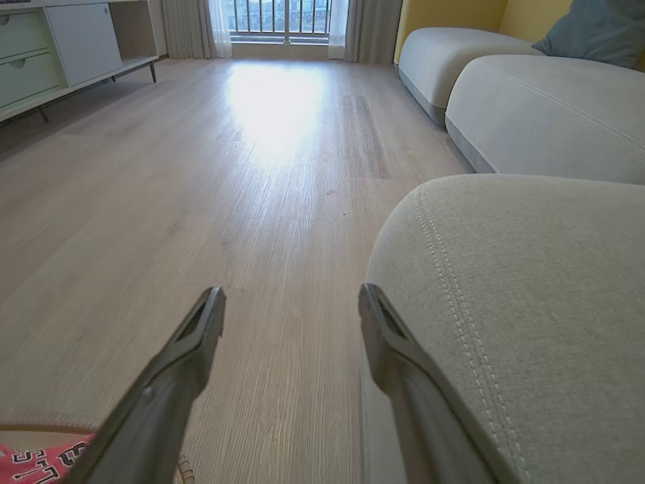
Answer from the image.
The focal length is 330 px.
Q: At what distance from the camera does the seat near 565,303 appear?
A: 0.8 ft.
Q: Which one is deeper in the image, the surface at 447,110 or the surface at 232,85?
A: The surface at 232,85.
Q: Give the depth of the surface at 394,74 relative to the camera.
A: 8.3 ft.
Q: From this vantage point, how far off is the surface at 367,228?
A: 3.0 ft.
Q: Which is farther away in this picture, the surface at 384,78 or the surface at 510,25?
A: The surface at 384,78.
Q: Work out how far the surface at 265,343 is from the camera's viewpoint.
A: 2.0 ft.
